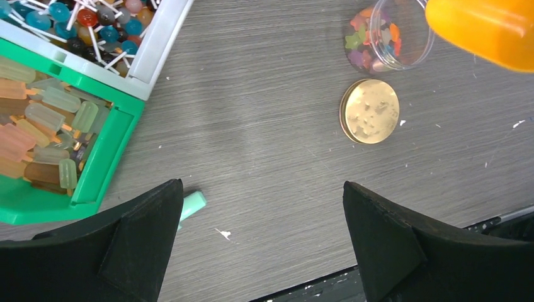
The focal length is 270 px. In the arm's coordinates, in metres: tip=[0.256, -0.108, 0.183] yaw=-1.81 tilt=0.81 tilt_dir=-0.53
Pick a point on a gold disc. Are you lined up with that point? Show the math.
Gold disc: at (369, 102)
Spot straight below the gripper: (221, 153)
Gap right in the image: about 0.186 m
Gap up in the image: about 0.062 m
Image right, in the arm's axes = (cos(yaw), sin(yaw)) = (cos(-1.81), sin(-1.81)) = (-0.237, -0.972)
Image up, in the arm's axes = (-sin(yaw), cos(yaw)) = (0.972, -0.237)
Move = gap right * image right + gap up * image up = 0.186 * (-0.237, -0.972) + 0.062 * (0.972, -0.237) = (0.016, -0.195) m
New position = tip + move = (0.256, -0.108) + (0.016, -0.195) = (0.272, -0.303) m
Length of the move = sqrt(0.016^2 + (-0.195)^2) = 0.196 m
Lined up (within 0.02 m)? 0.196 >= 0.02, so no
